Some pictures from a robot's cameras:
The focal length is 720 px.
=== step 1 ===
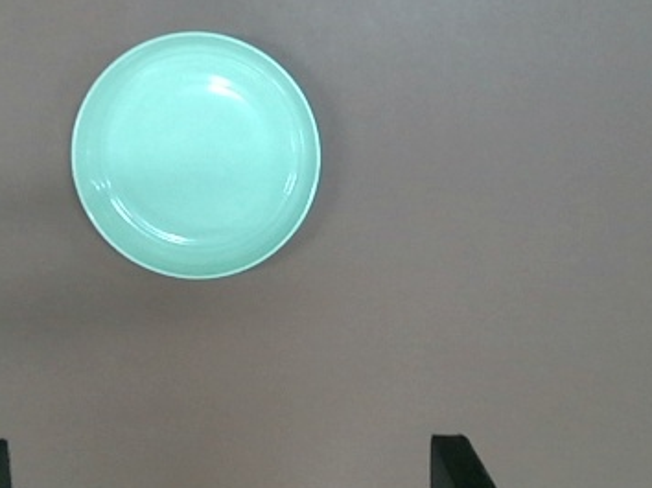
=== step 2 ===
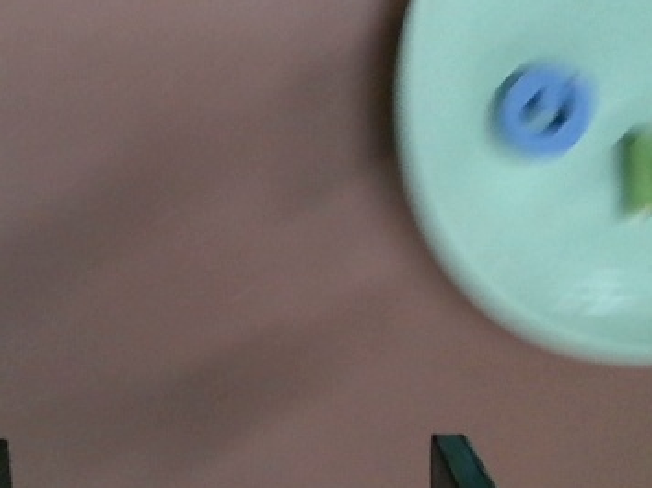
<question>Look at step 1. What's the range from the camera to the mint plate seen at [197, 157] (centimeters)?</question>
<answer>~59.1 centimeters</answer>
